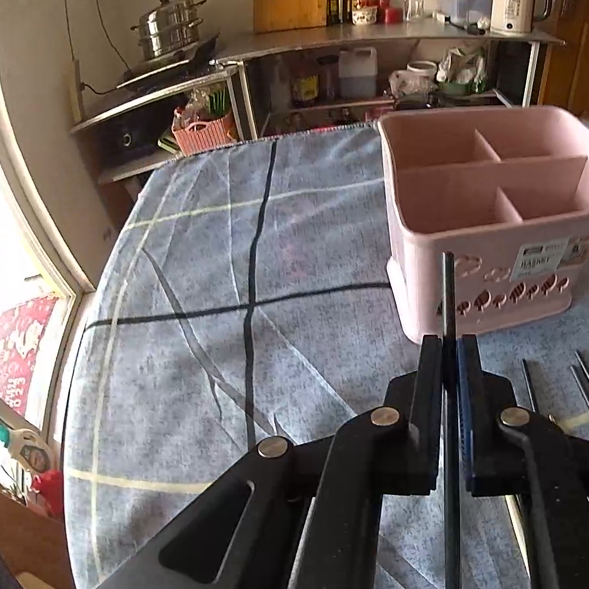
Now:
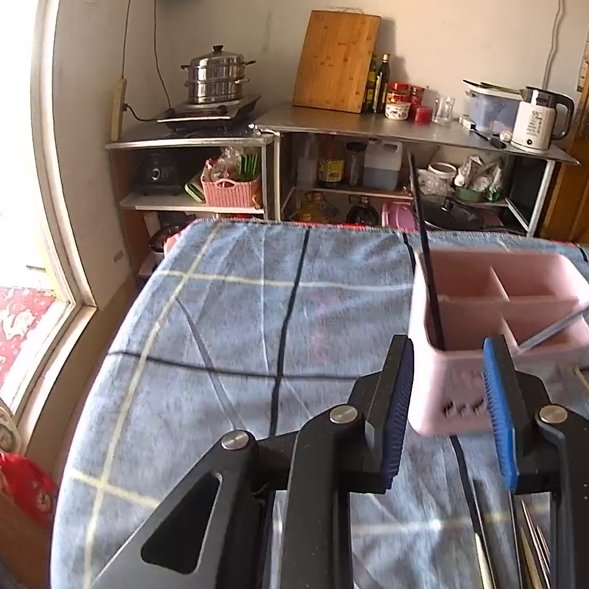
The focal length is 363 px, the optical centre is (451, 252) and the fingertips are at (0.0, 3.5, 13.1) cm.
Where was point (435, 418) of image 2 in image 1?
[428, 321]
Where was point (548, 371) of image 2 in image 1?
[561, 251]
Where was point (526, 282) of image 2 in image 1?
[520, 140]
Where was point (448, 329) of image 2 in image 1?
[428, 206]
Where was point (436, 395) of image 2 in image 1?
[425, 291]
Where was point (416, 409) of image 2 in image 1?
[408, 315]
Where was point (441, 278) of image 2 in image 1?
[413, 146]
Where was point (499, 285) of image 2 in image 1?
[487, 146]
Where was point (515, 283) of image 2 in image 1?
[506, 142]
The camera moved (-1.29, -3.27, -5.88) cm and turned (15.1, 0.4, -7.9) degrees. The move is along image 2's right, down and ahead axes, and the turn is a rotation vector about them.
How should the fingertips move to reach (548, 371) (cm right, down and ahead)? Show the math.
Same point in image 1: (561, 251)
Lens distortion: too large to triangulate
Estimated depth ≈ 29.1 cm
Right of the camera ≈ 8.3 cm
Down from the camera ≈ 10.2 cm
Offset = (right, down, depth) − fingertips = (8.3, 10.2, 29.1) − (0.0, 3.5, 13.1) = (8.3, 6.7, 16.0) cm
Would closing now pinch that exact spot? no
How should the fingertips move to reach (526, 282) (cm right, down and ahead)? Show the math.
Same point in image 1: (520, 140)
Lens distortion: too large to triangulate
Estimated depth ≈ 34.6 cm
Right of the camera = (x − centre x) × depth ÷ focal length = (526 − 451) × 34.6 ÷ 363 = 7.1 cm
Down from the camera = (y − centre y) × depth ÷ focal length = (282 − 252) × 34.6 ÷ 363 = 2.9 cm
Offset = (right, down, depth) − fingertips = (7.1, 2.9, 34.6) − (0.0, 3.5, 13.1) = (7.1, -0.6, 21.5) cm
Would closing now pinch that exact spot? no
